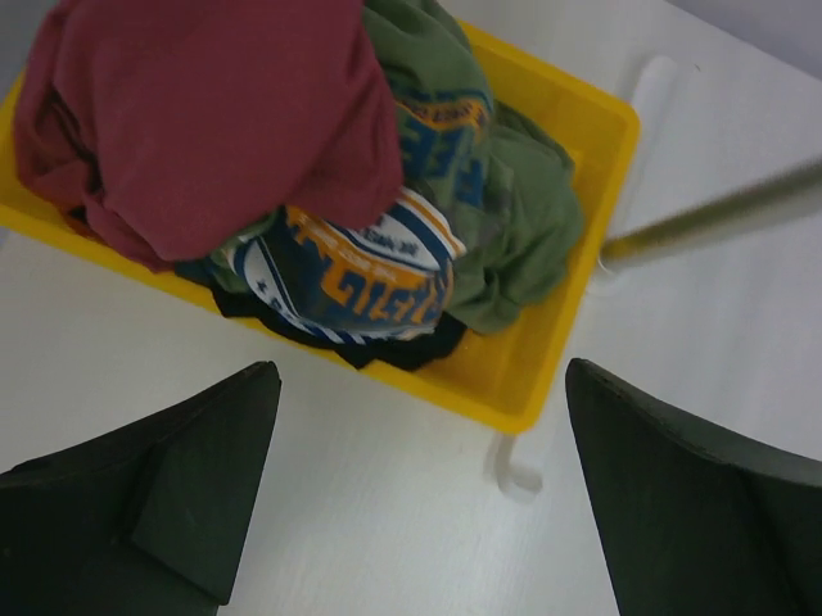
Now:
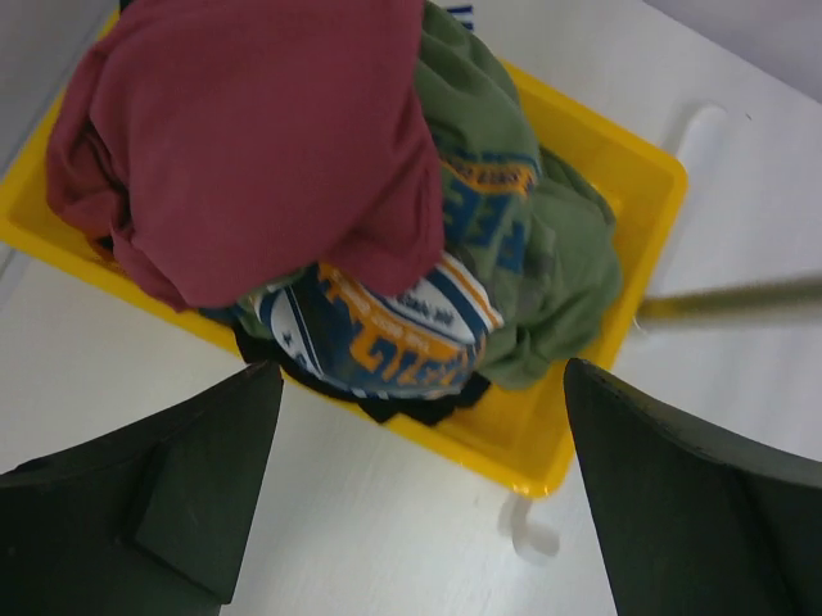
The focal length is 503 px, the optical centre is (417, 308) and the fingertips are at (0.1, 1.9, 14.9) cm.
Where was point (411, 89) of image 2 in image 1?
[360, 27]
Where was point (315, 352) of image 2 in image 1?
[289, 294]
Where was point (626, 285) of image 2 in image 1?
[587, 225]
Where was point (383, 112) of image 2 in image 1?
[334, 48]
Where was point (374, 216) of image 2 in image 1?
[333, 151]
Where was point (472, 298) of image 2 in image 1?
[433, 227]
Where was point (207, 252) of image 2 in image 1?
[177, 204]
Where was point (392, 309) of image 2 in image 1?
[359, 245]
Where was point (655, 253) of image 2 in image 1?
[613, 194]
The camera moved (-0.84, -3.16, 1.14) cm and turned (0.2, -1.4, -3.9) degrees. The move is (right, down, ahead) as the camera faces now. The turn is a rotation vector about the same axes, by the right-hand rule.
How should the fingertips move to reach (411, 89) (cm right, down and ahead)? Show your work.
Same point in image 1: (360, 27)
Lens distortion: small
Without the rotation = (360, 27) rotated by (-0.2, 1.4, 3.9) degrees = (392, 27)
Disparity in y = 27 − 89 = -62 px
Pixels from centre = 27 − 308 = -281 px
Depth = (focal length × move down − pixels from centre × move ahead) ÷ disparity = (503 × (-3.16) − (-281) × 1.14) ÷ (-62) = (-1589.48 − (-320.34)) ÷ (-62) = -1269.14 ÷ (-62) = 20.5 cm
Right of the camera = (x − centre x) × depth ÷ focal length = (411 − 417) × 20.5 ÷ 503 = -0.2 cm
Down from the camera = (y − centre y) × depth ÷ focal length = (89 − 308) × 20.5 ÷ 503 = -8.9 cm
Offset = (right, down, depth) − fingertips = (-0.2, -8.9, 20.5) − (0.1, 1.9, 14.9) = (-0.3, -10.8, 5.6) cm
Between the fingers? no
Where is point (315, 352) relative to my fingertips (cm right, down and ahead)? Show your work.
Same point in image 1: (289, 294)
Lens distortion: small
Without the rotation = (289, 294) rotated by (-0.2, 1.4, 3.9) degrees = (303, 288)
Disparity in y = 288 − 352 = -64 px
Pixels from centre = 288 − 308 = -20 px
Depth = (focal length × move down − pixels from centre × move ahead) ÷ disparity = (503 × (-3.16) − (-20) × 1.14) ÷ (-64) = (-1589.48 − (-22.8)) ÷ (-64) = -1566.68 ÷ (-64) = 24.5 cm
Right of the camera = (x − centre x) × depth ÷ focal length = (315 − 417) × 24.5 ÷ 503 = -5.0 cm
Down from the camera = (y − centre y) × depth ÷ focal length = (352 − 308) × 24.5 ÷ 503 = 2.1 cm
Offset = (right, down, depth) − fingertips = (-5.0, 2.1, 24.5) − (0.1, 1.9, 14.9) = (-5.1, 0.2, 9.6) cm
Between the fingers? no
